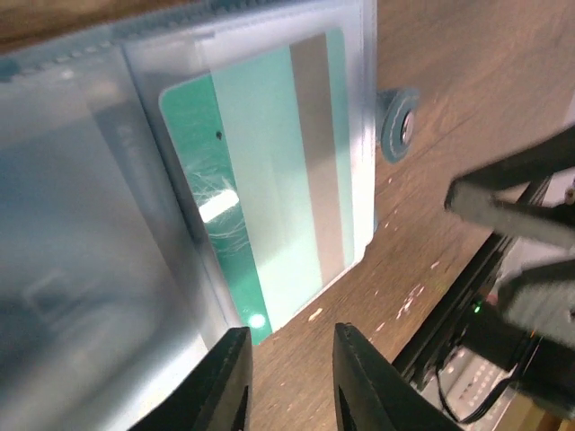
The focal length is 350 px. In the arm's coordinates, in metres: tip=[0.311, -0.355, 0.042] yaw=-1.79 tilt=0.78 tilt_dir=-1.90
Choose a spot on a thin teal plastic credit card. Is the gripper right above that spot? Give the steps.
Thin teal plastic credit card: at (258, 127)
Going straight down, the gripper lands at: (244, 308)
Offset right in the image ≈ 0.008 m
Offset up in the image ≈ 0.055 m
Image right, in the arm's axes = (cos(yaw), sin(yaw)) = (cos(-1.79), sin(-1.79)) = (-0.217, -0.976)
Image up, in the arm's axes = (-sin(yaw), cos(yaw)) = (0.976, -0.217)
Move = offset right × image right + offset up × image up = 0.008 × (-0.217, -0.976) + 0.055 × (0.976, -0.217) = (0.052, -0.020) m
Target = tip + move = (0.311, -0.355) + (0.052, -0.020) = (0.363, -0.375) m
Distance to move = √(0.052² + (-0.020)²) = 0.056 m
Lined up (within 0.02 m)? 0.056 ≥ 0.02, so no
